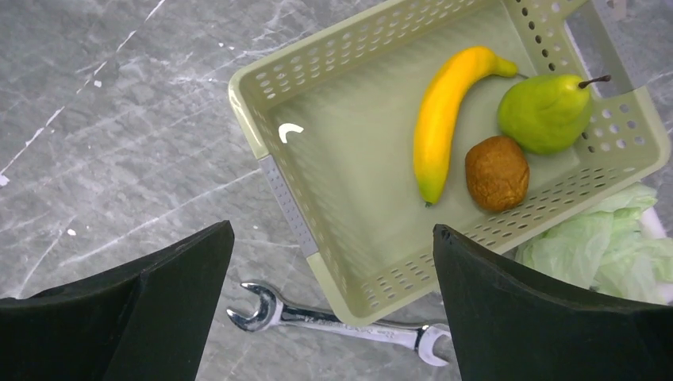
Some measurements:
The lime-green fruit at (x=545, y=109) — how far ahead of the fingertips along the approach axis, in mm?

about 148 mm

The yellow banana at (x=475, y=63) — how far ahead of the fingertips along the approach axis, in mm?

about 206 mm

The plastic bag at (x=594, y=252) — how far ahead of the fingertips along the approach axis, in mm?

about 54 mm

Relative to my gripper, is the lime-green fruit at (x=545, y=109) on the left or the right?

right

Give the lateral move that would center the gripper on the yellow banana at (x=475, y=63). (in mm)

right: 126 mm

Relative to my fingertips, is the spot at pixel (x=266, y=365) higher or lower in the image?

lower

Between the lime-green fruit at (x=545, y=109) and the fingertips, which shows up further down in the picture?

the fingertips

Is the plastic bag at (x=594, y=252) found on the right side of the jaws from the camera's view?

yep

